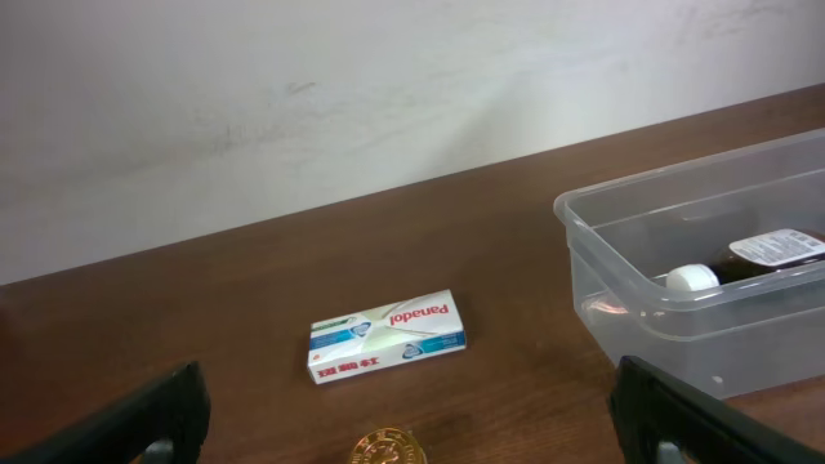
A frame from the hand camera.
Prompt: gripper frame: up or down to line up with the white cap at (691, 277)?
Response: Down

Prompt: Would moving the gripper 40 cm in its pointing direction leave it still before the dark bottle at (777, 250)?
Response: No

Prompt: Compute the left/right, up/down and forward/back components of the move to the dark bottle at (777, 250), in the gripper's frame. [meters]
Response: 0.265 m right, 0.072 m down and 0.195 m forward

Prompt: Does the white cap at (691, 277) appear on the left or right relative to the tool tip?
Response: Right

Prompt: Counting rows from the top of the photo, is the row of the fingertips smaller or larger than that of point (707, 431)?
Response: Smaller

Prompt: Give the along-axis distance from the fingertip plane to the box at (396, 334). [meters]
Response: 0.188 m

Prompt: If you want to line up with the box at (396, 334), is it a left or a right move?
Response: Left

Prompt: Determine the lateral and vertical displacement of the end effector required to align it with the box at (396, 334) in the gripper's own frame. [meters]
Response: 0.014 m left and 0.142 m down

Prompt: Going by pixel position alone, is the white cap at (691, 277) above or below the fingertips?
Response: Above

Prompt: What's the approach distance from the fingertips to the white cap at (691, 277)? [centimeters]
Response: 17.3 cm

